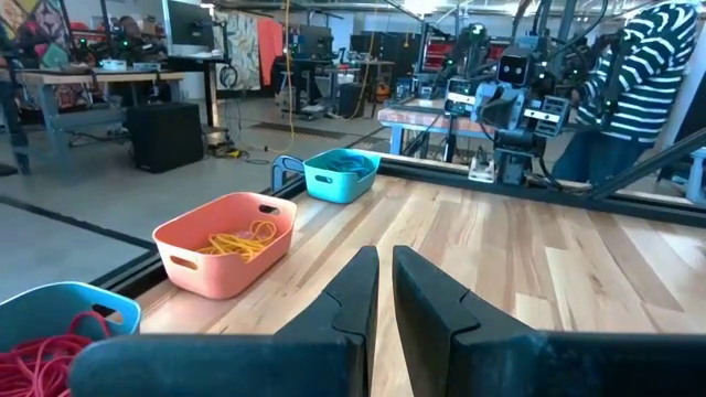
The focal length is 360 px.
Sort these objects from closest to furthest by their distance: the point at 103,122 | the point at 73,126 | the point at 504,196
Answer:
the point at 504,196, the point at 73,126, the point at 103,122

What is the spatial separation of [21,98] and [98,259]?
8.158 feet

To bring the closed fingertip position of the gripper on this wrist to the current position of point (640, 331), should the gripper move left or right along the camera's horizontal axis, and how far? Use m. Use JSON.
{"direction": "right", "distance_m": 0.286}

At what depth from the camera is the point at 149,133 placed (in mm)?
3118

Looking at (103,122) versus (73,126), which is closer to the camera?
(73,126)

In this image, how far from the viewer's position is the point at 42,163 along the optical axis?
318.0cm

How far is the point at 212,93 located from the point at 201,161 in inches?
43.87

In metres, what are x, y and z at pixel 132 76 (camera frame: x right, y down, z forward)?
(-1.859, -1.046, 2.959)

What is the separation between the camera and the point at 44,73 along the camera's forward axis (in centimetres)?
253.8

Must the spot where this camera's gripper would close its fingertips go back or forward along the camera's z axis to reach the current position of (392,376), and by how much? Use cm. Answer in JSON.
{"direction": "forward", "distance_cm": 17.8}

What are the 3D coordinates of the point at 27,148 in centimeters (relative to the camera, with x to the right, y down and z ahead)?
(-281.0, -45.7, 302.7)

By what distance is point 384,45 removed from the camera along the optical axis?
489.9 centimetres

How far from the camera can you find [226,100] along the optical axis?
5233 mm

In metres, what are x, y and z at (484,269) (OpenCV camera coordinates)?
(0.162, 0.085, 0.446)

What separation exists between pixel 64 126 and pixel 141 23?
6.707ft

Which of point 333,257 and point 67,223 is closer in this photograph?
point 333,257

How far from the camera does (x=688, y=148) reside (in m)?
0.579

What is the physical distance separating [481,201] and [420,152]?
2.144 metres

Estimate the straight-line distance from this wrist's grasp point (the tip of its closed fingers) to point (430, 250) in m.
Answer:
0.388

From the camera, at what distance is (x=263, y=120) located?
17.073 feet

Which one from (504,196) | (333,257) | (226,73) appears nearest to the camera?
(333,257)

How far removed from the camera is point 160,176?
10.410 ft

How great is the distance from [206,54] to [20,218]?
2.415 meters

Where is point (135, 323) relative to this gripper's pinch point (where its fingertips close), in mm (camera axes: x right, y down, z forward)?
(-169, 69, 146)

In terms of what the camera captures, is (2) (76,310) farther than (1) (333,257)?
No

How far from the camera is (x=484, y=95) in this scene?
0.539 m

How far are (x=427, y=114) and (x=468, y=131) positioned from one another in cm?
22.5
